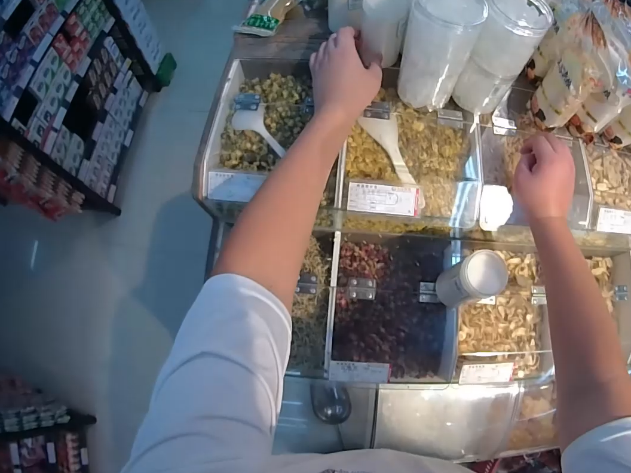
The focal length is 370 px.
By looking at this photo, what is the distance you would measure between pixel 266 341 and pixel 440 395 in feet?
2.09

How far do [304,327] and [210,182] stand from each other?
0.27 metres

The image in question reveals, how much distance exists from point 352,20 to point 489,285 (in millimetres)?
441

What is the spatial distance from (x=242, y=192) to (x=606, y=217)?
1.838ft

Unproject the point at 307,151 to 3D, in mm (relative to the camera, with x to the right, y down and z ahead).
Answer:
(-10, -96, 409)

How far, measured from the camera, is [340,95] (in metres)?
0.44

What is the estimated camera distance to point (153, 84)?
75.49 inches

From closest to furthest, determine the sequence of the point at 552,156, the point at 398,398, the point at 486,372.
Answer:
the point at 552,156 < the point at 486,372 < the point at 398,398

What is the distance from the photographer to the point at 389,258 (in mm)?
618

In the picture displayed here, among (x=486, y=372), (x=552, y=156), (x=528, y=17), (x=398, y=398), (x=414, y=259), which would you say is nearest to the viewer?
(x=528, y=17)

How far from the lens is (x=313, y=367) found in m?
0.61

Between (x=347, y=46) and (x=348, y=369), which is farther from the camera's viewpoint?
(x=348, y=369)

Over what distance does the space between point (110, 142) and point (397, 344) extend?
1.73 m

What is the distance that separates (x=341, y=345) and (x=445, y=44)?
468 mm

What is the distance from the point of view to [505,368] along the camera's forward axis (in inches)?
20.27

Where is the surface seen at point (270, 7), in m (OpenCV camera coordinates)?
(-0.099, -0.418, 0.584)

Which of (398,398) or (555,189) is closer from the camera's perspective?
(555,189)

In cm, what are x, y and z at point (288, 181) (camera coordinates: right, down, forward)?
(-2.9, -5.8, 38.5)

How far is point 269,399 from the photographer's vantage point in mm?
285

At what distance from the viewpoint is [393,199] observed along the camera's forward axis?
0.48m

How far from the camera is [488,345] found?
0.56 m

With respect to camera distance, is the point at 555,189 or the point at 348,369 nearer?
the point at 555,189

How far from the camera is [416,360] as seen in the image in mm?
577
